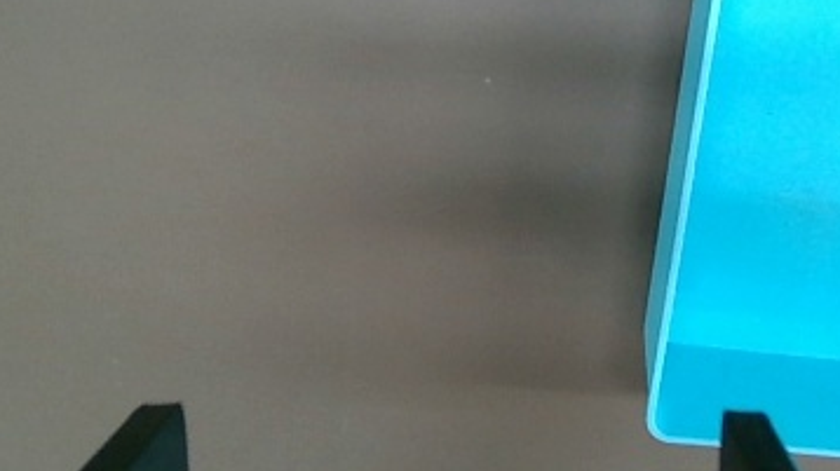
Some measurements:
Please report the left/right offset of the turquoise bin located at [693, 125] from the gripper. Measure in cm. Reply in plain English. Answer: Something like 10.3 cm to the right.
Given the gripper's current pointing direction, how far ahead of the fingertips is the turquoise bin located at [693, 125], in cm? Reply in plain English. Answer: Estimated 31.2 cm.
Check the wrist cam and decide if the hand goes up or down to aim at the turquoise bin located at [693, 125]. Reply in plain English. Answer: Up in the wrist-cam view.
